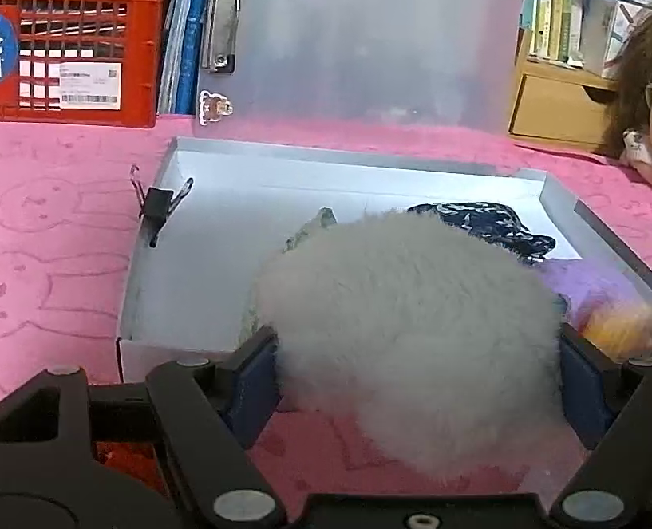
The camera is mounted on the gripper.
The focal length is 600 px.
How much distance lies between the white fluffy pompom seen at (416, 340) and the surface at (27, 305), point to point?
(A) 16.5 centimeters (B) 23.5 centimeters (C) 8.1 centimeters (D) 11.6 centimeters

B

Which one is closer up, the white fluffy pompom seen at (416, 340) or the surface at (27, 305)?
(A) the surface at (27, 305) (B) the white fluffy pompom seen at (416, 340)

B

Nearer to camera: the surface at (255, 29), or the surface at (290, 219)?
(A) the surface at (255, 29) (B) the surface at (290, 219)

B

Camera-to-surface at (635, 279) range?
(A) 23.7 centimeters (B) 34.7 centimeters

B

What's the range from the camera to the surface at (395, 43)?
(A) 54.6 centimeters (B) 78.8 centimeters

A

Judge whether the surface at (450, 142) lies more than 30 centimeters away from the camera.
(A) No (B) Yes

B

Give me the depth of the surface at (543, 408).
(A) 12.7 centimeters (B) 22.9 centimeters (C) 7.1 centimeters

A

